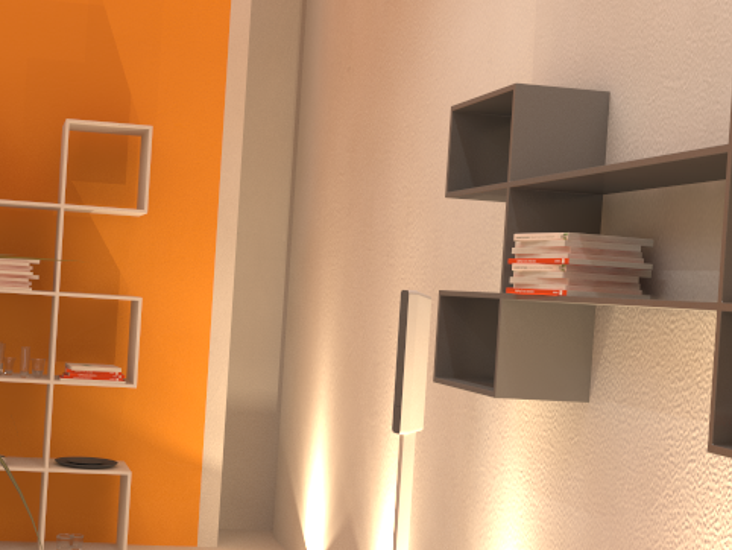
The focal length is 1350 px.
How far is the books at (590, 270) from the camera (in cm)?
317.0
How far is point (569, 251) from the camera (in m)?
3.170
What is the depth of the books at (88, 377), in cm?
623.6
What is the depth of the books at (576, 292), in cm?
316.5
